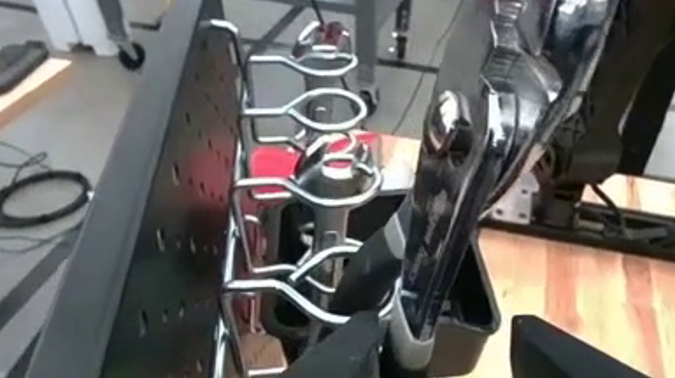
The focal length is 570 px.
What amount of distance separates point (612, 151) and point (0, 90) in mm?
975

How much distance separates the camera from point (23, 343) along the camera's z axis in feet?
5.358

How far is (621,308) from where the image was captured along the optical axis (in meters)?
0.655

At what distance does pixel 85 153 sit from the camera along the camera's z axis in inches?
94.63

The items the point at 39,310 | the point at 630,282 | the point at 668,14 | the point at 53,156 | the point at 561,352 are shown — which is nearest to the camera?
the point at 561,352

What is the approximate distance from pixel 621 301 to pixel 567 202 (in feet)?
0.496

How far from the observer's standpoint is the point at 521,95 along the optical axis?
8.2 cm

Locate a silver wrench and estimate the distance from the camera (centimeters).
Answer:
(474,151), 8.4 centimeters

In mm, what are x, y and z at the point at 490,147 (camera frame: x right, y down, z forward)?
(22, -6, 82)

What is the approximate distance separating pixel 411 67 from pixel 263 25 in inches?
34.61

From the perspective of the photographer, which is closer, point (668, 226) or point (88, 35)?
point (668, 226)

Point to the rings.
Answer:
(342,300)

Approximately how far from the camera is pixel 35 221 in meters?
2.052

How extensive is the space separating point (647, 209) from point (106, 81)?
2647mm

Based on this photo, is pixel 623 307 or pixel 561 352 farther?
pixel 623 307

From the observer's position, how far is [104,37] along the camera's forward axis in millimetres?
3012

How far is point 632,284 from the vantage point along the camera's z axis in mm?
688

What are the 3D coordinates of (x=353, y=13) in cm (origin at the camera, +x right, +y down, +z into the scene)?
(7.4, -71.6, 241.3)

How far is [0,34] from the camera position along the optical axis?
10.485ft
